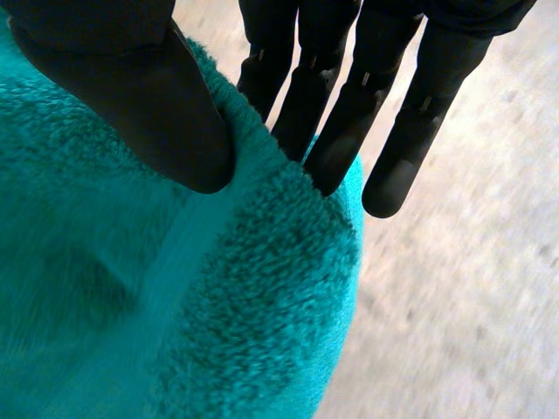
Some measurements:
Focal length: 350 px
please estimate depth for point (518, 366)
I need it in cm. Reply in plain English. About 49.5 centimetres.
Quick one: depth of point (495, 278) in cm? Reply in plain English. About 54.0 centimetres from the camera.
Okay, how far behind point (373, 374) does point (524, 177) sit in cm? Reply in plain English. It's 13.6 centimetres farther away.
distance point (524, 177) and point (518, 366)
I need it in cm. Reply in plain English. My estimate is 32.2 centimetres.
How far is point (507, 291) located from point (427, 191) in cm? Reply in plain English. Best guess: 19.7 centimetres.
